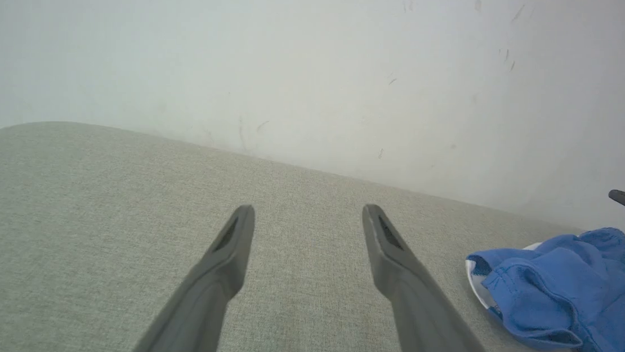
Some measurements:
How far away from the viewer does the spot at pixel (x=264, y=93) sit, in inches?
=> 18.7 in.
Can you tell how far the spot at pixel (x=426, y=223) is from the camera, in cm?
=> 32.2 cm.
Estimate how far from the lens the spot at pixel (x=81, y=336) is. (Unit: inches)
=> 5.9 in.
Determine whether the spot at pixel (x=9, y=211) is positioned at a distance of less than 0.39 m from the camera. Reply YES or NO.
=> YES.
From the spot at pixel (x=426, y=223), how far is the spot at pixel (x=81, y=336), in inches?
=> 12.3 in.
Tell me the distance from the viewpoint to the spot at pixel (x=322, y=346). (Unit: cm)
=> 17.3 cm.
